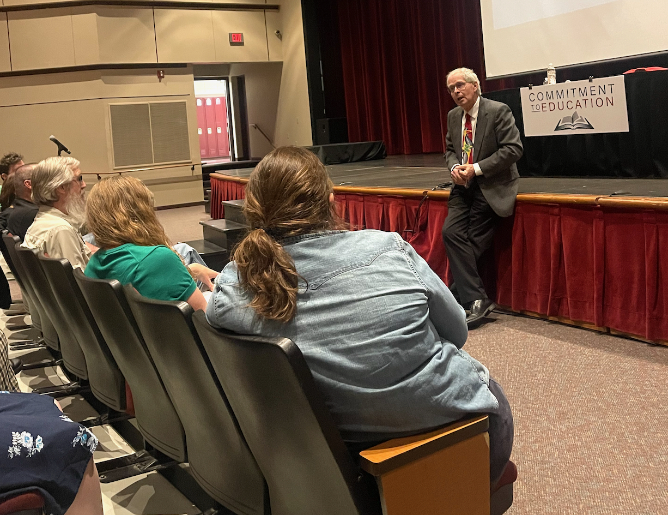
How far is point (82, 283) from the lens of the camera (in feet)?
6.34

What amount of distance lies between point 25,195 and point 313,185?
3343 millimetres

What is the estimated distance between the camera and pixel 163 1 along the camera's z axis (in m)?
10.0

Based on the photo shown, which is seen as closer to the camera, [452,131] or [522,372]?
[522,372]

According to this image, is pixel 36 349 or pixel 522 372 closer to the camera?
pixel 522 372

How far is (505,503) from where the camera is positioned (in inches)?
57.4

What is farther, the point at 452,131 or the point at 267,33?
the point at 267,33

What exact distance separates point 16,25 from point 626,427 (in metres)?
9.98

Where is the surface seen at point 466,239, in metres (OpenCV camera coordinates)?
(0.72, -0.10, 3.65)

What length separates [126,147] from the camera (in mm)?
10078

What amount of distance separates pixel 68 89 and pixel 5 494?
9503 mm

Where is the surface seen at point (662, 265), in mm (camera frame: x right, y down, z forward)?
(1447, 37, 2990)

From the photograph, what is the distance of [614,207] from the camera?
3.16 m

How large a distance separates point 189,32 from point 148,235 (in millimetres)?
8899

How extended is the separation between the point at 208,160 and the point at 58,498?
11447mm

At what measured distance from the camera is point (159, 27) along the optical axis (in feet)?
32.8

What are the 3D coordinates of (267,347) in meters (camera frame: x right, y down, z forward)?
(-0.11, 0.14, 1.08)

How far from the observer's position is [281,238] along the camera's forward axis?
126 centimetres

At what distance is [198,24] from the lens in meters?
10.3

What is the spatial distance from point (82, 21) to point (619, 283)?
872 cm

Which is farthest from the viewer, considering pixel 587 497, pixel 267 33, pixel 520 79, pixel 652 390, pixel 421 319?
pixel 267 33

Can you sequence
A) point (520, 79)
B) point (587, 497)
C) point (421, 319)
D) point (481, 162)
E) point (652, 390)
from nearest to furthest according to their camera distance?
point (421, 319)
point (587, 497)
point (652, 390)
point (481, 162)
point (520, 79)

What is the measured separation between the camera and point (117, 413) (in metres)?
2.66
